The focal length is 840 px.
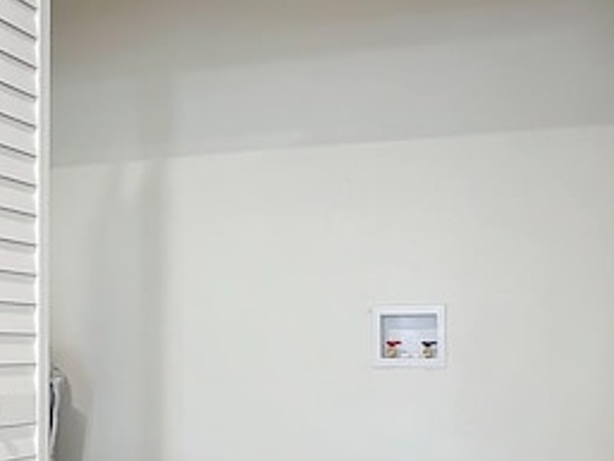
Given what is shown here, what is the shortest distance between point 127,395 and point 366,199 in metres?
1.20

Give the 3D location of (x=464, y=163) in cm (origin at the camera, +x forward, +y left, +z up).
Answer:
(302, -54, 22)

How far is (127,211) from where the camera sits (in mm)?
3332

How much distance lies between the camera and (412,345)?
2.99m

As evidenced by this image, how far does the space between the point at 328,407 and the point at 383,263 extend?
0.56 metres

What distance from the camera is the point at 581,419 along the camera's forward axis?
2.83 meters

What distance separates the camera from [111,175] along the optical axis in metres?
3.37

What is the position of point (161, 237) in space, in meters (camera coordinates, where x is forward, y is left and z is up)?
(3.28, 0.58, -0.03)

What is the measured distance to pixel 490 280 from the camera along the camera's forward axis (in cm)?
296

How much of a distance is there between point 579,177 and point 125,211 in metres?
1.68

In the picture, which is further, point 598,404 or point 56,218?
point 56,218

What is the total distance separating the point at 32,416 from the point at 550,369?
173cm

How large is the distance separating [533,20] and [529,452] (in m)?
1.46

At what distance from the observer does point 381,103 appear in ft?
10.2

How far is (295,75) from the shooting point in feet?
10.5

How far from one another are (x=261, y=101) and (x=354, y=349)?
39.4 inches

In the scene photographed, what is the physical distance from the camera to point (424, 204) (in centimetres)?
304

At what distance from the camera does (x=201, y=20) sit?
3.34 meters

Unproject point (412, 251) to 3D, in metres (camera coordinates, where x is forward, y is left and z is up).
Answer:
(3.03, -0.37, -0.09)
